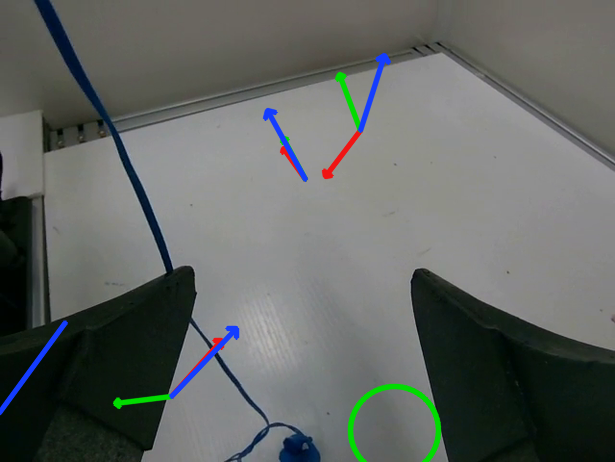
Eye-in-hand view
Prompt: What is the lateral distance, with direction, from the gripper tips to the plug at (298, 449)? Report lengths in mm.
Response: left by 8

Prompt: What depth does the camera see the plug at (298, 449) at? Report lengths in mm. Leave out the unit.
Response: 295

